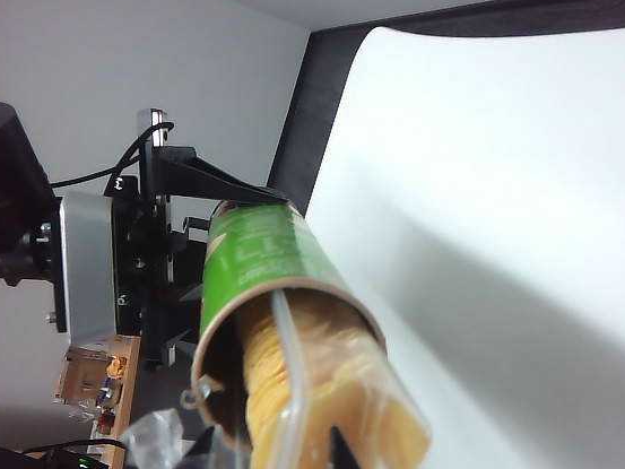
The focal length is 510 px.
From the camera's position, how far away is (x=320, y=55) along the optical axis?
2.540 meters

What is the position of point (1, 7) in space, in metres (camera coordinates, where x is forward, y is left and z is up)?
(1.955, 1.173, 0.858)

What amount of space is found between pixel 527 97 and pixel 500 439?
18.6 centimetres

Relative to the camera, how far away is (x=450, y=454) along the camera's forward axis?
28.6 cm

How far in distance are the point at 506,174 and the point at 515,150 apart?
14 millimetres

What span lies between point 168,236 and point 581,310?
0.778ft

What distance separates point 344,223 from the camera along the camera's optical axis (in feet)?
1.659

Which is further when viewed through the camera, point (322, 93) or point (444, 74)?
point (322, 93)

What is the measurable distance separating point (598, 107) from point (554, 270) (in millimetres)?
80

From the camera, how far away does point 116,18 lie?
7.013ft

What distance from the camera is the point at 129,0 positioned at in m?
2.139

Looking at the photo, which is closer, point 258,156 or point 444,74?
point 444,74

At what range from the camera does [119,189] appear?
328mm

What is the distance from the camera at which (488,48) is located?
1.113 feet

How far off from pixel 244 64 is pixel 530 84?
2288mm

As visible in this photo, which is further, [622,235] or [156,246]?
[156,246]

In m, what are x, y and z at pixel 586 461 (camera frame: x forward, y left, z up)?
(0.209, -0.111, -0.093)

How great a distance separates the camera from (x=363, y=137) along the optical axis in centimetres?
50.8

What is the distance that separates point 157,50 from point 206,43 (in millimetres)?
218

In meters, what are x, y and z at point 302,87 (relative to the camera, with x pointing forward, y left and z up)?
(2.593, 0.051, 0.741)

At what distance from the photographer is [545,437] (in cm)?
23.0

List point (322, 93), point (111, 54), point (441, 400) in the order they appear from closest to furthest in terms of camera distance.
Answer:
point (441, 400)
point (111, 54)
point (322, 93)

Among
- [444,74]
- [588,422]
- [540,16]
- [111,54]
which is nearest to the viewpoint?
[588,422]
